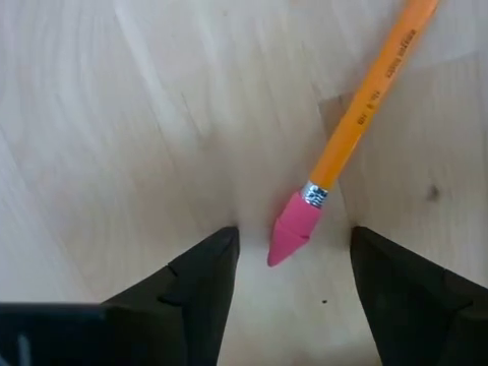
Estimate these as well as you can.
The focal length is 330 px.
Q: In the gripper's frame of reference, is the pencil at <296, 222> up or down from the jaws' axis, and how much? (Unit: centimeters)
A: 1.2 up
